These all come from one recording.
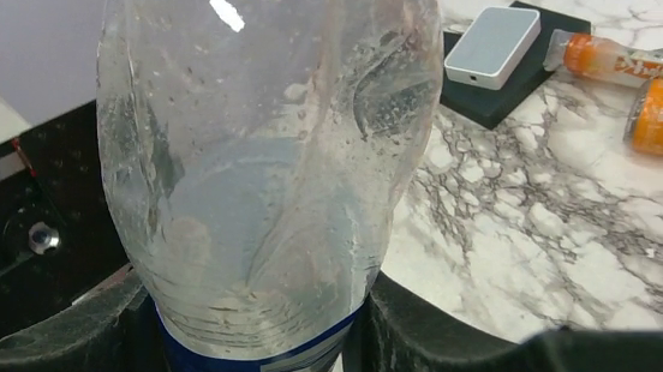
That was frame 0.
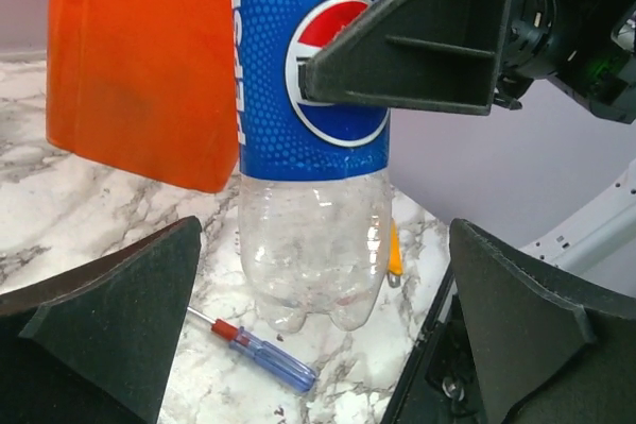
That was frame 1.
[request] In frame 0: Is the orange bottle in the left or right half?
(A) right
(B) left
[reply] A
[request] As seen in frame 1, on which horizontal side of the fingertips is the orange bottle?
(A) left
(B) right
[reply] A
